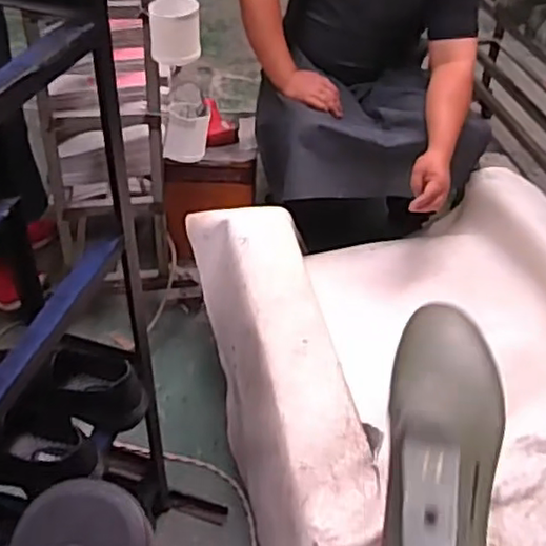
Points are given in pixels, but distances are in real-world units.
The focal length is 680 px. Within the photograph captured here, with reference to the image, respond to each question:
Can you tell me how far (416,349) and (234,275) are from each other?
840 millimetres

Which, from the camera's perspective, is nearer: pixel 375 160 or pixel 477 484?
pixel 477 484

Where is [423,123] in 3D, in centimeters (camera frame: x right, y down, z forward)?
(35.2, -35.0, 154.6)

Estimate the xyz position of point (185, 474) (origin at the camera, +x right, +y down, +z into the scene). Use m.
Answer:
(-0.173, 0.397, 1.417)

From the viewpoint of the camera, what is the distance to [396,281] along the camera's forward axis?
153.1cm

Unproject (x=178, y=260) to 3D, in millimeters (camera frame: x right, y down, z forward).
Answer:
(-232, -34, 1678)

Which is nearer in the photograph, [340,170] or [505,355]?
[505,355]

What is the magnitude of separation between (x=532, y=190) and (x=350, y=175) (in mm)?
428

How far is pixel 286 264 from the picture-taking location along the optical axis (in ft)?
4.521

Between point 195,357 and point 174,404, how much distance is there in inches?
5.10

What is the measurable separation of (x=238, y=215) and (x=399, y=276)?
390mm

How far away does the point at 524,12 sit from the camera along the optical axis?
1885 mm

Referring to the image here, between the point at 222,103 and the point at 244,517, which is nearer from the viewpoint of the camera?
the point at 244,517

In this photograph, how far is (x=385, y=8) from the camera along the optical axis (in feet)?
5.118

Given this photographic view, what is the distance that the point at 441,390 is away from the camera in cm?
51.9

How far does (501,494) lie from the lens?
1053 mm

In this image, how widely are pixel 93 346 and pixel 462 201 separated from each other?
1034mm

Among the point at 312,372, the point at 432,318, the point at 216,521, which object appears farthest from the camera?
the point at 216,521

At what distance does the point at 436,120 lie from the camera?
4.860ft

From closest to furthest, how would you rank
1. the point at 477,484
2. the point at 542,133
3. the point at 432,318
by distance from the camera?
1. the point at 477,484
2. the point at 432,318
3. the point at 542,133

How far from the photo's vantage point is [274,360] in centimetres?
120.2

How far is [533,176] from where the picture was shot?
2.129 m

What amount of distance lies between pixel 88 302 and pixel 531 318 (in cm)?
101.0
